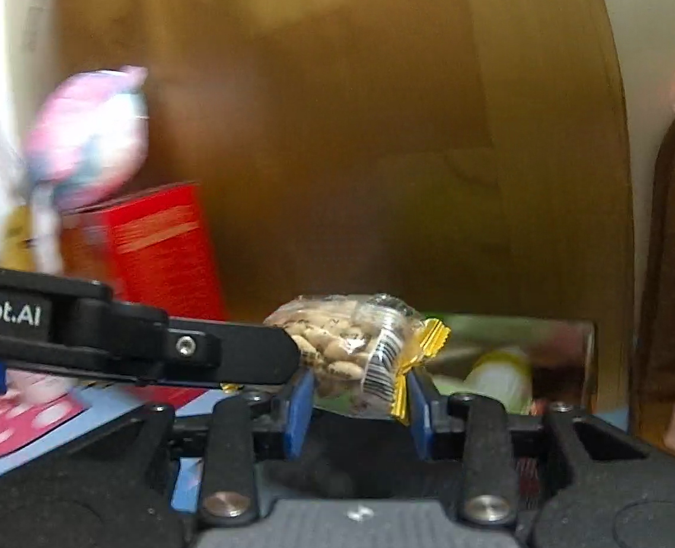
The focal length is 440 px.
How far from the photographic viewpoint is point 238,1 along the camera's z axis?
13.37 inches

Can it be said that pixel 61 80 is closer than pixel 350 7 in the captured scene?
No

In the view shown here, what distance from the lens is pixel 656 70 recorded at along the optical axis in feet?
0.703

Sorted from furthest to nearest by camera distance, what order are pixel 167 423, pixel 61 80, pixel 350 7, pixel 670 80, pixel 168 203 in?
pixel 61 80
pixel 168 203
pixel 350 7
pixel 670 80
pixel 167 423

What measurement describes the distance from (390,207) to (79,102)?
0.323 meters

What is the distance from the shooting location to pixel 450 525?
0.172ft

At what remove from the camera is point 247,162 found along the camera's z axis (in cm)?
39.9

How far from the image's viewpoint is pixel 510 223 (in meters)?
0.302

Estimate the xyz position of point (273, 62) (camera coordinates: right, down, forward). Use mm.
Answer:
(-56, -180, 345)

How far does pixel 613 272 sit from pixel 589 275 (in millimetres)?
20

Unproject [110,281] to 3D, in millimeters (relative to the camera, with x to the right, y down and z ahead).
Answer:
(-201, 6, 354)

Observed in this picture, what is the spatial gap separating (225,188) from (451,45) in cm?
25.6

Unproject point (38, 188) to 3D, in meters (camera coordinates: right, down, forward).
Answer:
(-0.297, -0.084, 0.360)

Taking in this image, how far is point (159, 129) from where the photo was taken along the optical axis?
447mm

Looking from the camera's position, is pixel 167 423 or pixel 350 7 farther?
pixel 350 7

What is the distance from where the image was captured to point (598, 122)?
236 mm

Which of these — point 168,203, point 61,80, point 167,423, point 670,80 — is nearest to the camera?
point 167,423

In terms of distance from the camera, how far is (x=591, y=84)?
0.227 metres

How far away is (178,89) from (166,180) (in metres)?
0.103

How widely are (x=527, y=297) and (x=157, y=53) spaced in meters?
0.441

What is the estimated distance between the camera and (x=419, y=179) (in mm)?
322

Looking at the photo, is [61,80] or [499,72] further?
[61,80]

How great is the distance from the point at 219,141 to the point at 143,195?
0.097m
